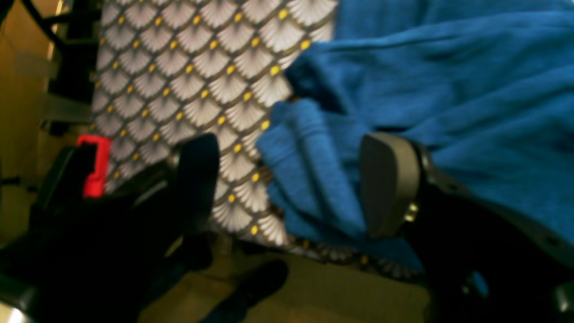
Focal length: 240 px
Distance between the T-shirt at pixel (314,170) and pixel (172,48) please
(in millimeters)
168 millimeters.
please estimate depth for the T-shirt at pixel (314,170)
(in millimeters)
143 millimeters.
What's the spatial distance between pixel (547,203) and pixel (543,54)? (in millimeters)
76 millimeters.
Estimate the distance between the camera and pixel (172,48). (in millimeters)
208 millimeters.
quick q: pixel (547,203) under 90 millimeters from the cam?
No.
